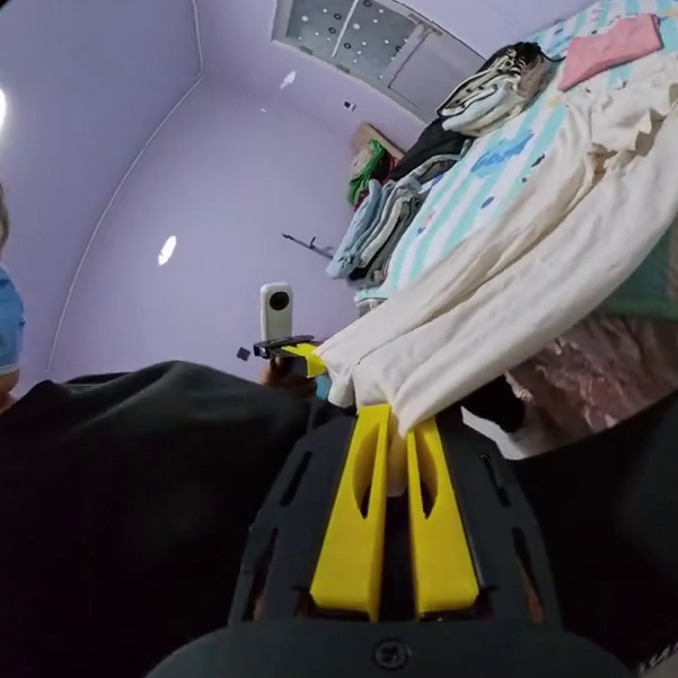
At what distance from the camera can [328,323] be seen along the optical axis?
305.9 cm

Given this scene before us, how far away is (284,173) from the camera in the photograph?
303.8 cm

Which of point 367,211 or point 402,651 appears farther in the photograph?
point 367,211

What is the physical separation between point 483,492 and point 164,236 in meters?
3.474

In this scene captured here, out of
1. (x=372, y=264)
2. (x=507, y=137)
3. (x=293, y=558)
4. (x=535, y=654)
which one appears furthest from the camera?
(x=372, y=264)

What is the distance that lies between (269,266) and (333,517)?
10.157 ft

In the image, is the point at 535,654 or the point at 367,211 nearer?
the point at 535,654

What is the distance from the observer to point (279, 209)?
3.025 m

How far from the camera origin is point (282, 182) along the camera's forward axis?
3.033 meters

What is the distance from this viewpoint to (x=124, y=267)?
9.215ft

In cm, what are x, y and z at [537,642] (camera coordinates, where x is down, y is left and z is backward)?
(5.0, -3.2, -2.9)

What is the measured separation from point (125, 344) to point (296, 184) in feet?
7.270

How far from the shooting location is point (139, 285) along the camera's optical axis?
9.276ft

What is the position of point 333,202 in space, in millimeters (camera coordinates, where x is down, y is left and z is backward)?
(-1355, 87, -3096)

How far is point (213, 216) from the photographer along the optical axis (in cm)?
294.2

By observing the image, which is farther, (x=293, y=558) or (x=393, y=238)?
(x=393, y=238)

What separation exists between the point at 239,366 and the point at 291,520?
304.6cm

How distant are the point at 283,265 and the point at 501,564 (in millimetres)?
3114

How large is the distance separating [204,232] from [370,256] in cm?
246.3

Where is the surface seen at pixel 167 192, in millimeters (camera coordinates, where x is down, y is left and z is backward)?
(-1512, 1728, -2882)

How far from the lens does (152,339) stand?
2840 millimetres

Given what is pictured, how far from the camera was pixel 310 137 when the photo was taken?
10.061ft

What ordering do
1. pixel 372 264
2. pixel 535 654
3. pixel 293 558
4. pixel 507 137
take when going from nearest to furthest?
pixel 535 654 < pixel 293 558 < pixel 507 137 < pixel 372 264
